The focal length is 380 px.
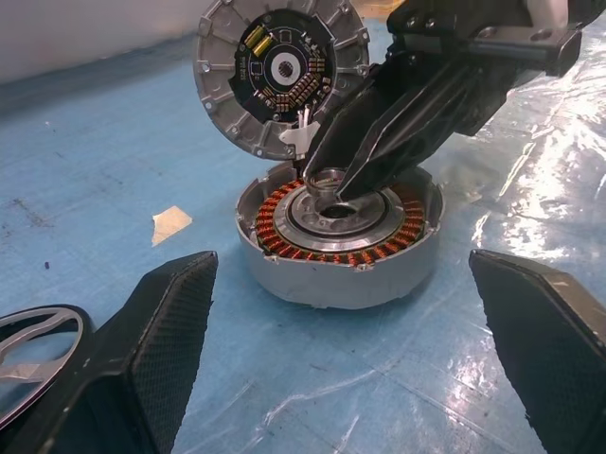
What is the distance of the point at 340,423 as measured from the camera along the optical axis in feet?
0.43

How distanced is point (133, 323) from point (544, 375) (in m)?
0.08

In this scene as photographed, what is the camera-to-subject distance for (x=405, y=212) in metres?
0.16

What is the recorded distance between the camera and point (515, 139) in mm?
283

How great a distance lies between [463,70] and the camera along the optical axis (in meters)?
0.14

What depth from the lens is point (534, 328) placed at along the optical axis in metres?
0.08

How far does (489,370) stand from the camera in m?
0.14

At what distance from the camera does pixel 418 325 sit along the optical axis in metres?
0.16

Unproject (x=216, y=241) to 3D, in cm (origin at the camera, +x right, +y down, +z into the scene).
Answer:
(-4.8, 0.7, 20.8)

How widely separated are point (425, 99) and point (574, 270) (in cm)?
11.5

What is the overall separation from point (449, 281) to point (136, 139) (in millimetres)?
282

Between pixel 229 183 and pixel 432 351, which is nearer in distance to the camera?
pixel 432 351

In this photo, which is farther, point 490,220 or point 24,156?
point 24,156

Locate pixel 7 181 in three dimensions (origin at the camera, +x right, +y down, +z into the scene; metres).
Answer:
(-0.231, -0.038, 0.286)

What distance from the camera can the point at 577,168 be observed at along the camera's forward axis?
247mm

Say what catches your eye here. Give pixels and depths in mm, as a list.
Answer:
- lid (277, 68): 185 mm

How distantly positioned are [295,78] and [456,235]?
0.394 ft

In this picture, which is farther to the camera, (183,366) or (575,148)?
(575,148)
